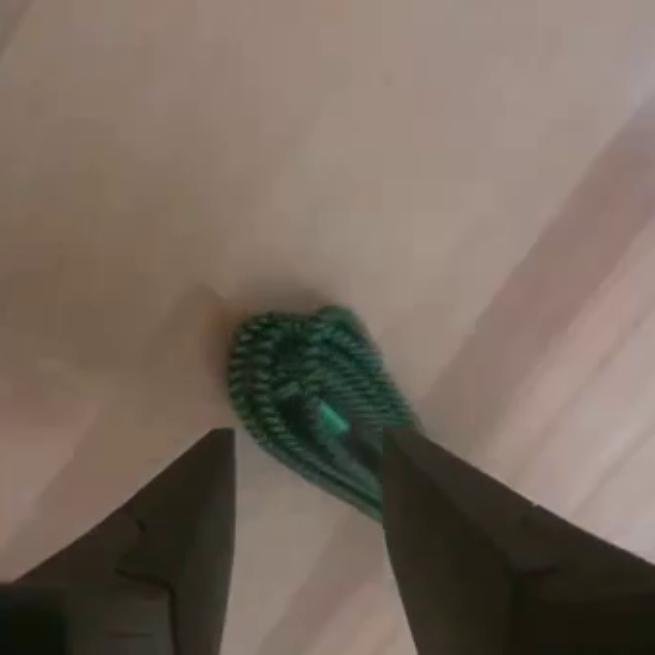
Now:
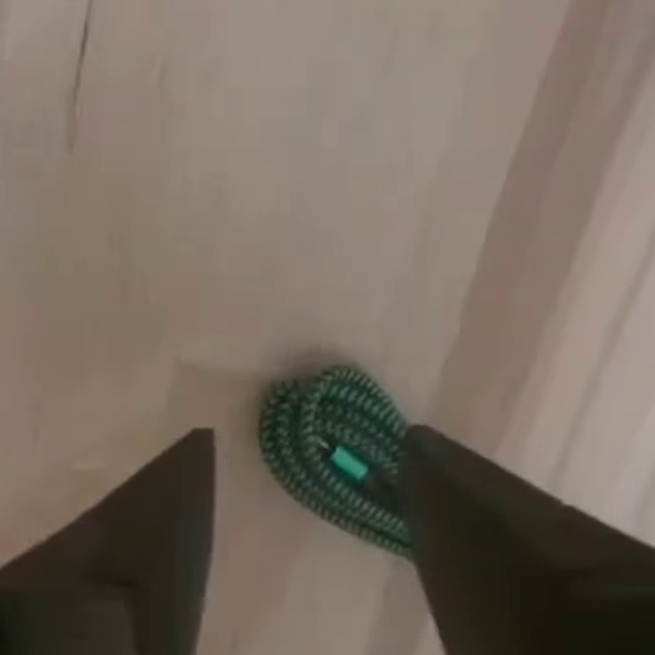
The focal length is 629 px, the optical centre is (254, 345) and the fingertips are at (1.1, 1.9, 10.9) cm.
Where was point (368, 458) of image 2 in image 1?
[349, 411]
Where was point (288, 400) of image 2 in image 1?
[267, 339]
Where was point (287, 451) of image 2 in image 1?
[265, 398]
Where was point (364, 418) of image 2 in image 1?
[346, 361]
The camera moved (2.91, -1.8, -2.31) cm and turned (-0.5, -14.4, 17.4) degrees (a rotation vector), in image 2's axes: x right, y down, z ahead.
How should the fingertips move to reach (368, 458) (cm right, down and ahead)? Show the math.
Same point in image 1: (349, 411)
Lens distortion: small
Corrected for the turn = (349, 411) rotated by (0.5, 14.4, -17.4) degrees = (535, 351)
Shift in x = 535 - 368 = 167 px
Pixels from centre = 535 - 254 = 281 px
Depth = (focal length * move right - pixels from centre * move ahead) / shift = (629 * 2.91 - 281 * (-2.31)) / 167 = (1830.39 - (-649.11)) / 167 = 2479.5 / 167 = 14.8 cm
Right of the camera = (x - centre x) * depth / focal length = (368 - 254) * 14.8 / 629 = 2.7 cm
Down from the camera = (y - centre y) * depth / focal length = (458 - 345) * 14.8 / 629 = 2.7 cm
Offset = (right, down, depth) - fingertips = (2.7, 2.7, 14.8) - (1.1, 1.9, 10.9) = (1.6, 0.8, 3.9) cm
Would the fingertips close on that exact spot? no
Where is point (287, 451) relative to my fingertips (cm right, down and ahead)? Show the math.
Same point in image 1: (265, 398)
Lens distortion: small
Corrected for the turn = (265, 398) rotated by (0.5, 14.4, -17.4) degrees = (440, 364)
Shift in x = 440 - 287 = 153 px
Pixels from centre = 440 - 254 = 186 px
Depth = (focal length * move right - pixels from centre * move ahead) / shift = (629 * 2.91 - 186 * (-2.31)) / 153 = (1830.39 - (-429.66)) / 153 = 2260.05 / 153 = 14.8 cm
Right of the camera = (x - centre x) * depth / focal length = (287 - 254) * 14.8 / 629 = 0.8 cm
Down from the camera = (y - centre y) * depth / focal length = (451 - 345) * 14.8 / 629 = 2.5 cm
Offset = (right, down, depth) - fingertips = (0.8, 2.5, 14.8) - (1.1, 1.9, 10.9) = (-0.3, 0.6, 3.9) cm
Would the fingertips close on that exact spot? no
